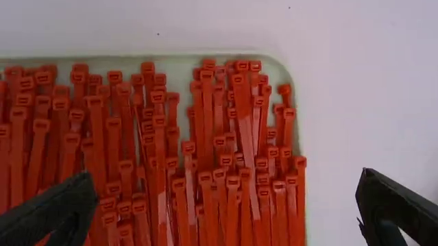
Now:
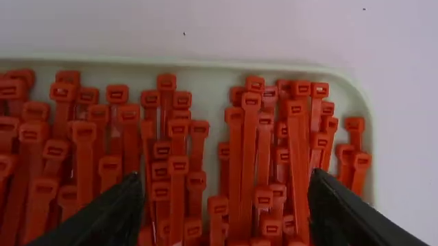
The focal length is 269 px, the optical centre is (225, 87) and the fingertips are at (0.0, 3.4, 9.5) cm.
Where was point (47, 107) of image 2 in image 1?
[68, 89]
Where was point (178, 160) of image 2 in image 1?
[158, 117]
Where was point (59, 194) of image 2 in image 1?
[81, 144]
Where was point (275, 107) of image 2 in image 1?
[225, 80]
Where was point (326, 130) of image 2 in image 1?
[263, 94]
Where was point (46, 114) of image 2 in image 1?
[68, 93]
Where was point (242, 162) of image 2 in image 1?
[203, 117]
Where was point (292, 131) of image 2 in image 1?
[237, 95]
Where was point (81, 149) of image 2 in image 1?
[94, 113]
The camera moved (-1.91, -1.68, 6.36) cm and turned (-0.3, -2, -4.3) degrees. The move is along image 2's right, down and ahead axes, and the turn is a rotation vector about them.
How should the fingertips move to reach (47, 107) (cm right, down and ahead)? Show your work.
Match in image 1: (68, 89)
Lens distortion: small
Corrected for the turn = (68, 89) rotated by (0.3, 2, 4.3) degrees = (81, 76)
Shift in x = 81 - 47 = 34 px
Pixels from centre = 81 - 225 = -144 px
Depth = (focal length * move right - pixels from centre * move ahead) / shift = (269 * (-1.91) - (-144) * 6.36) / 34 = (-513.79 - (-915.84)) / 34 = 402.05 / 34 = 11.8 cm
Right of the camera = (x - centre x) * depth / focal length = (47 - 225) * 11.8 / 269 = -7.8 cm
Down from the camera = (y - centre y) * depth / focal length = (107 - 87) * 11.8 / 269 = 0.9 cm
From the fingertips = (right, down, depth) - fingertips = (-7.8, 0.9, 11.8) - (0.0, 3.4, 9.5) = (-7.8, -2.5, 2.3) cm
Between the fingers? no
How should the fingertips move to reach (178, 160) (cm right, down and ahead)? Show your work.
Match in image 1: (158, 117)
Lens distortion: small
Corrected for the turn = (158, 117) rotated by (0.3, 2, 4.3) degrees = (166, 111)
Shift in y = 111 - 160 = -49 px
Pixels from centre = 111 - 87 = 24 px
Depth = (focal length * move down - pixels from centre * move ahead) / shift = (269 * (-1.68) - 24 * 6.36) / (-49) = (-451.92 - 152.64) / (-49) = -604.56 / (-49) = 12.3 cm
Right of the camera = (x - centre x) * depth / focal length = (178 - 225) * 12.3 / 269 = -2.1 cm
Down from the camera = (y - centre y) * depth / focal length = (160 - 87) * 12.3 / 269 = 3.3 cm
From the fingertips = (right, down, depth) - fingertips = (-2.1, 3.3, 12.3) - (0.0, 3.4, 9.5) = (-2.1, -0.1, 2.8) cm
Between the fingers? no
